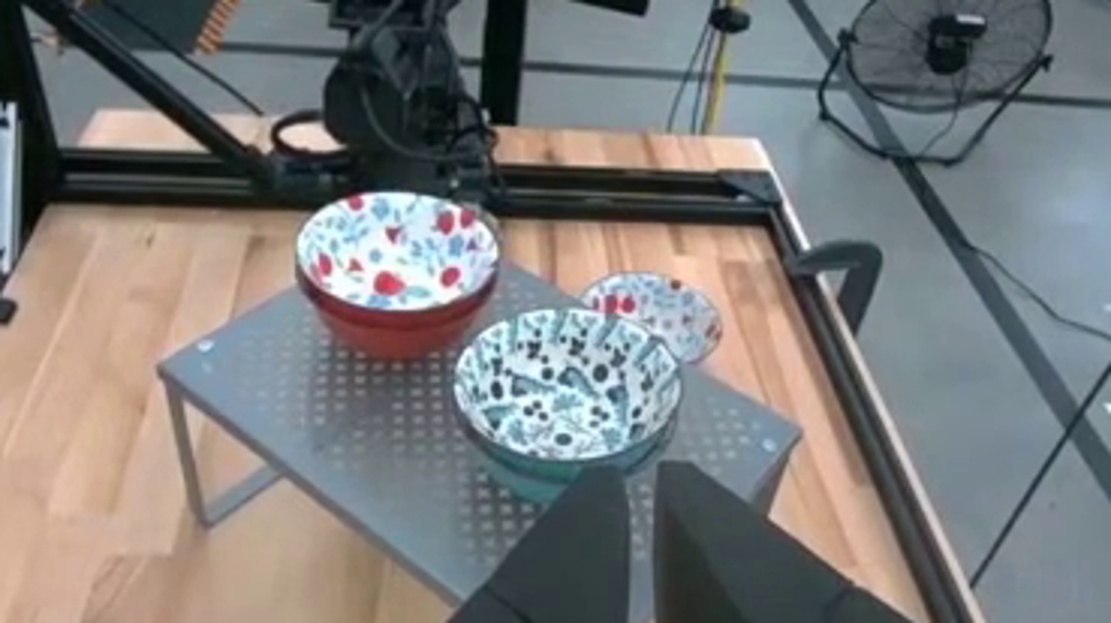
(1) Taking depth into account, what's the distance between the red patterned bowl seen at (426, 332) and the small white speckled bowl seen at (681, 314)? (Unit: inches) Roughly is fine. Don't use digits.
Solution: Thirteen inches
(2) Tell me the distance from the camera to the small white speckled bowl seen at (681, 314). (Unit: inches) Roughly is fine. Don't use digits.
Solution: Thirty-three inches
